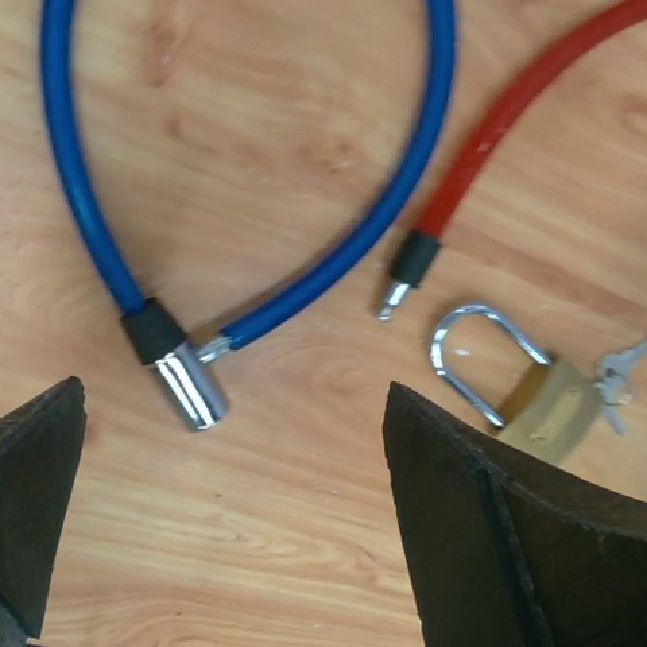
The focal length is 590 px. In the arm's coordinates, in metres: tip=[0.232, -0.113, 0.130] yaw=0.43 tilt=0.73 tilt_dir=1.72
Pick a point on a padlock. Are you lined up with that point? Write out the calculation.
Padlock: at (554, 401)
Going straight down, the gripper lands at: (175, 324)
Error right in the picture ~ 0.204 m
Error up in the picture ~ -0.049 m
Picture right, in the arm's axes = (cos(yaw), sin(yaw)) = (cos(0.43), sin(0.43)) = (0.909, 0.417)
Picture up, in the arm's axes = (-sin(yaw), cos(yaw)) = (-0.417, 0.909)
Move = error right * picture right + error up * picture up = 0.204 * (0.909, 0.417) + (-0.049) * (-0.417, 0.909) = (0.206, 0.041) m
New position = tip + move = (0.232, -0.113) + (0.206, 0.041) = (0.438, -0.072) m
Distance to move = sqrt(0.206**2 + 0.041**2) = 0.210 m
Lined up (within 0.02 m)? 0.210 >= 0.02, so no
